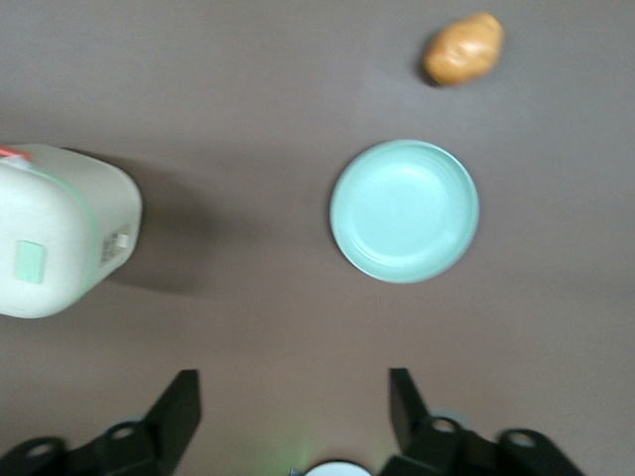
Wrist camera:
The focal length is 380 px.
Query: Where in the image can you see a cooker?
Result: (59, 233)
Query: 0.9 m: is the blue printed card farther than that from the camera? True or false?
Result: not visible
